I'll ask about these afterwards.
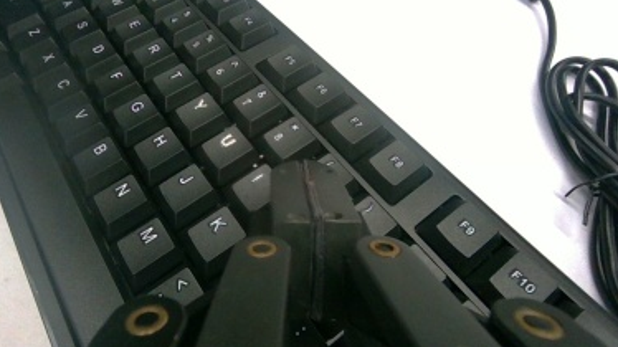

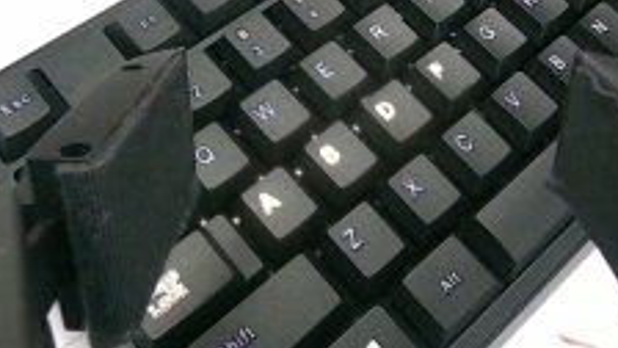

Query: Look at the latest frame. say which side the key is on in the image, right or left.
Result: right
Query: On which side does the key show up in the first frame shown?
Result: left
